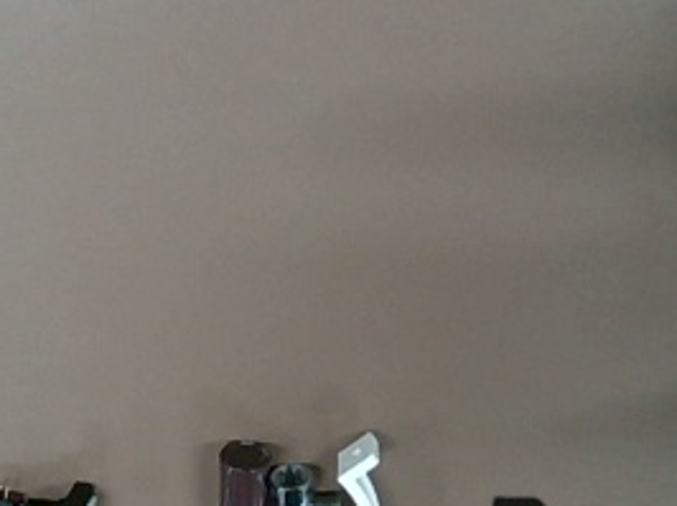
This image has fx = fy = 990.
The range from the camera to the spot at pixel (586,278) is 21.9 in.
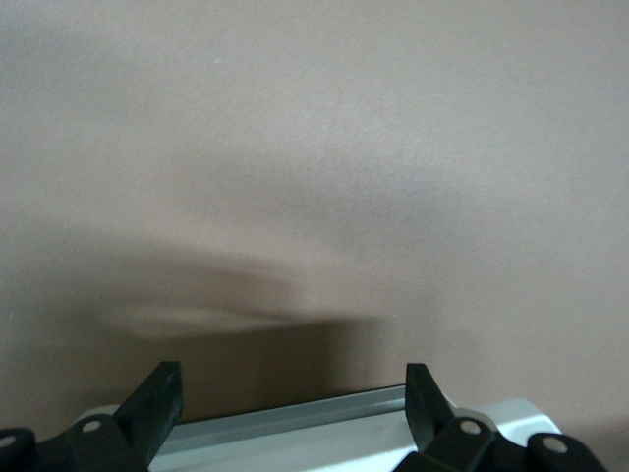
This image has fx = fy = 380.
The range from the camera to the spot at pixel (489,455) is 3.8 in.
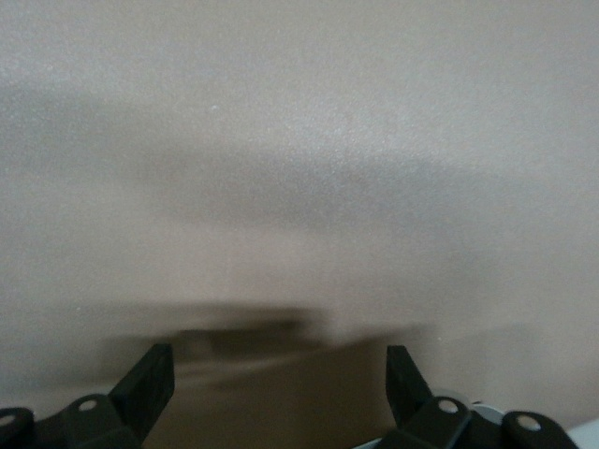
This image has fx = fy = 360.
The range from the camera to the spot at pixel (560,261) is 8.5 in.
